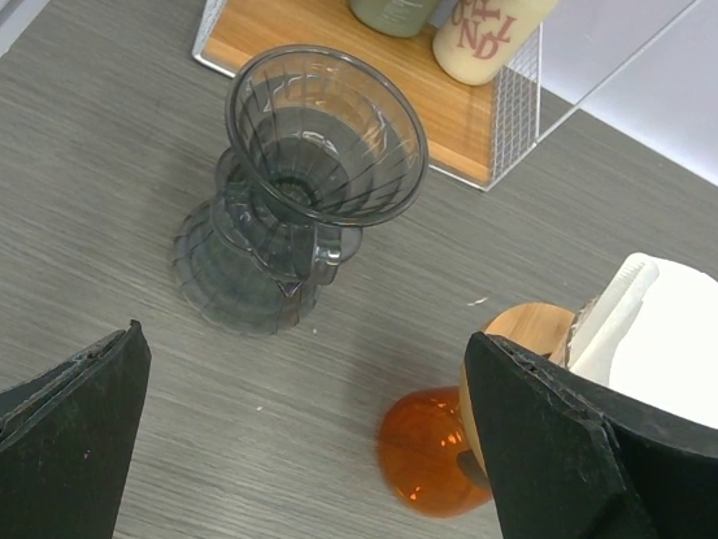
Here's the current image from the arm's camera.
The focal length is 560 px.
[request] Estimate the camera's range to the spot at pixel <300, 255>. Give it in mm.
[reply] 275 millimeters.
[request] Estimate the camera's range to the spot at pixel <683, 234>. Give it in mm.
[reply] 681 millimeters.
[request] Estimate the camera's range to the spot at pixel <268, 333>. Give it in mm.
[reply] 387 millimeters.
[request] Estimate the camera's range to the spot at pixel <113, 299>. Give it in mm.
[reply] 364 millimeters.
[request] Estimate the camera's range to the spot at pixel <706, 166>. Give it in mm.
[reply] 761 millimeters.
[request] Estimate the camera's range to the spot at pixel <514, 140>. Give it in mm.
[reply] 542 millimeters.
